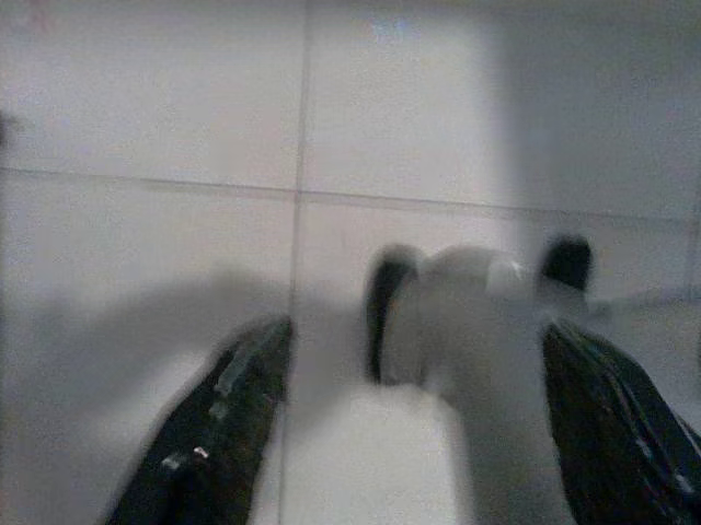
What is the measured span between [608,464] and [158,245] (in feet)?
1.924

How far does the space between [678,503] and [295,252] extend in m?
0.537

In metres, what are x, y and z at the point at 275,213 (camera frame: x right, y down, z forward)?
(-0.103, -0.063, 0.586)

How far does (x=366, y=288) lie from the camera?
0.588 meters

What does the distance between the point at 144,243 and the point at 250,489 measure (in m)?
0.557

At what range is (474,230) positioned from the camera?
592mm

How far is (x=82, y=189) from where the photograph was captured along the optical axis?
0.575 metres

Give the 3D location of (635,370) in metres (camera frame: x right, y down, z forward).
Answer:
(0.053, 0.021, 0.084)

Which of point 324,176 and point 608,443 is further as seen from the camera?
point 324,176

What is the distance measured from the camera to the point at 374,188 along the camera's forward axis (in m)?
0.593

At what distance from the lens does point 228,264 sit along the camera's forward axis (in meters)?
0.581

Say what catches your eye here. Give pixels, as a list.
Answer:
- pale tiled floor [164, 98]

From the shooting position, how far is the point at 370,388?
0.590 meters

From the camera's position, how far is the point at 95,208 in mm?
576

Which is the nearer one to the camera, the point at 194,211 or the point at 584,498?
the point at 584,498

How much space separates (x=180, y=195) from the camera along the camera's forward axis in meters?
0.581

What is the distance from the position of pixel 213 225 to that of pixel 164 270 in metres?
0.085
